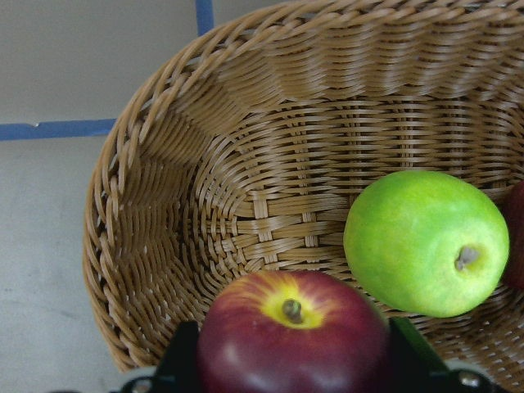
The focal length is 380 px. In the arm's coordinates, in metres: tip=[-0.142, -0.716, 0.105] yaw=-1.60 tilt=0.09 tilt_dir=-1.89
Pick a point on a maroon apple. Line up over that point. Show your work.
Maroon apple: at (291, 343)
Where the gripper would land: (270, 265)
Gap right in the image ≈ -0.006 m, ignoring height (the point only appears right of the landing spot because of the viewpoint)
Gap up in the image ≈ 0.016 m, ignoring height (the point only appears below the landing spot because of the viewpoint)
Image right, in the arm's axes = (cos(yaw), sin(yaw)) = (cos(-1.60), sin(-1.60)) = (-0.029, -1.000)
Image up, in the arm's axes = (-sin(yaw), cos(yaw)) = (1.000, -0.029)
Move = gap right · image right + gap up · image up = -0.006 · (-0.029, -1.000) + 0.016 · (1.000, -0.029) = (0.016, 0.006) m
Target = tip + move = (-0.142, -0.716) + (0.016, 0.006) = (-0.126, -0.710) m
Distance to move = √(0.016² + 0.006²) = 0.017 m
Lined up already (within 0.02 m)? 0.017 < 0.02, so yes
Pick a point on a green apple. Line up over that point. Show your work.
Green apple: at (426, 242)
Where the gripper would land: (270, 265)
Gap right in the image ≈ 0.067 m
Gap up in the image ≈ 0.031 m
Image right, in the arm's axes = (cos(yaw), sin(yaw)) = (cos(-1.60), sin(-1.60)) = (-0.029, -1.000)
Image up, in the arm's axes = (-sin(yaw), cos(yaw)) = (1.000, -0.029)
Move = gap right · image right + gap up · image up = 0.067 · (-0.029, -1.000) + 0.031 · (1.000, -0.029) = (0.029, -0.068) m
Target = tip + move = (-0.142, -0.716) + (0.029, -0.068) = (-0.113, -0.784) m
Distance to move = √(0.029² + (-0.068)²) = 0.074 m
Lined up already (within 0.02 m)? 0.074 ≥ 0.02, so no
